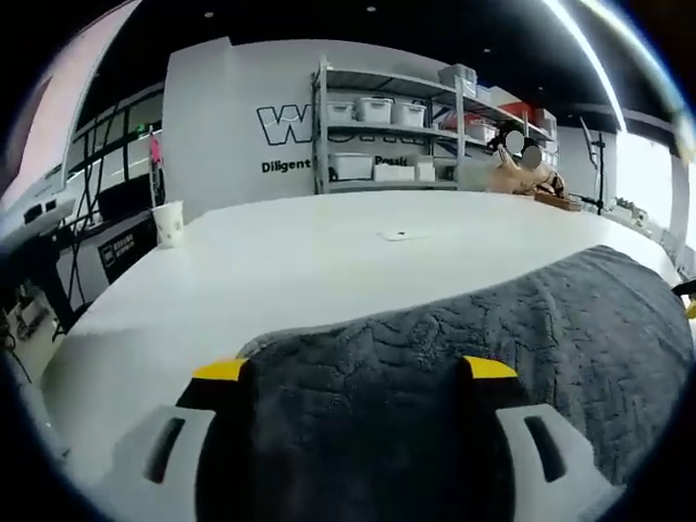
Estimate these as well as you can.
A string stretched from the point at (422, 90) to the point at (370, 183) would measure 141.1 centimetres.
Between the point at (422, 90) and the point at (314, 339), the greater distance from the camera belongs to the point at (422, 90).
Seen from the camera, the point at (175, 226) lies further off than the point at (378, 353) by about 22.1 centimetres.
As for the point at (187, 258) and the point at (370, 183), the farther away is the point at (370, 183).
The distance from the camera to the point at (313, 159) is 233.1 centimetres.
Straight-line distance, the point at (175, 226) to the point at (314, 339): 39.8 centimetres.
